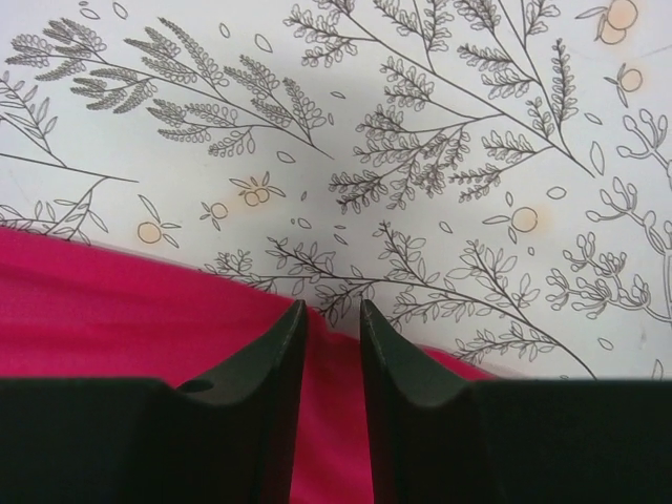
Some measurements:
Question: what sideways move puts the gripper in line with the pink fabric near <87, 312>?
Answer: Probably 0.094 m left.

